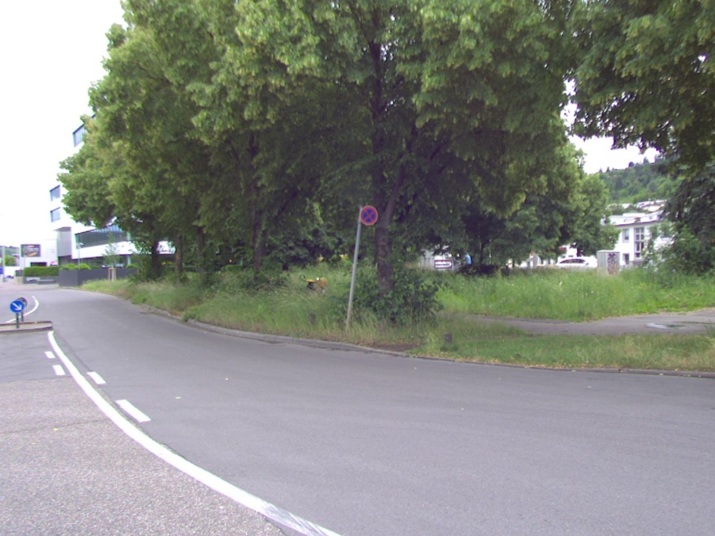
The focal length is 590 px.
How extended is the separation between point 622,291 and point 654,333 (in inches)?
305

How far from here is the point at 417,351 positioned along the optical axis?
11.6 metres

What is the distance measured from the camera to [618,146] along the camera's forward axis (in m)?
13.2

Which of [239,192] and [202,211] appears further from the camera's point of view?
[202,211]

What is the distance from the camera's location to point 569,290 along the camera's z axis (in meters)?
20.0

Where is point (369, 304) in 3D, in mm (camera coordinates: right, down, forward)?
(312, 867, 14342)

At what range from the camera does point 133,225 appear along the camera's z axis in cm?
4202

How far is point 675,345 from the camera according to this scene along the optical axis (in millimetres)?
10424

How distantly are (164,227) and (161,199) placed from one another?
9.02 metres

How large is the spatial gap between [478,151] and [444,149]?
3.66ft

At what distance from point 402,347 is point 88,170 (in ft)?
95.3

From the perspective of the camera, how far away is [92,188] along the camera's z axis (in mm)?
33896

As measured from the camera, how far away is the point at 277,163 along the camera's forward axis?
17295 millimetres

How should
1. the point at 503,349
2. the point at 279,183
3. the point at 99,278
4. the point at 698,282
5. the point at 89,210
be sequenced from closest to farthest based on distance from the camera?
the point at 503,349 < the point at 279,183 < the point at 698,282 < the point at 89,210 < the point at 99,278

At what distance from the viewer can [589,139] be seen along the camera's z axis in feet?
43.7

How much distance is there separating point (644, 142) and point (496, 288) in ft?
33.8

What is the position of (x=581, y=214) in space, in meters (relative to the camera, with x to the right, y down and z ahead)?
(11.35, -2.65, 29.00)

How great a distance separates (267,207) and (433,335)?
9.15 m

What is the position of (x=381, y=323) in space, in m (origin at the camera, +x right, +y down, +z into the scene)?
(0.60, 1.27, 13.80)

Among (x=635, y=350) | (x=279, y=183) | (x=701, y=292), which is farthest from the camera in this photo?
(x=701, y=292)

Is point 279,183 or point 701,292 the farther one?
point 701,292

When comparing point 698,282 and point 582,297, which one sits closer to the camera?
point 582,297

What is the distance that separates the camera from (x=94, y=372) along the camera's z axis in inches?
414
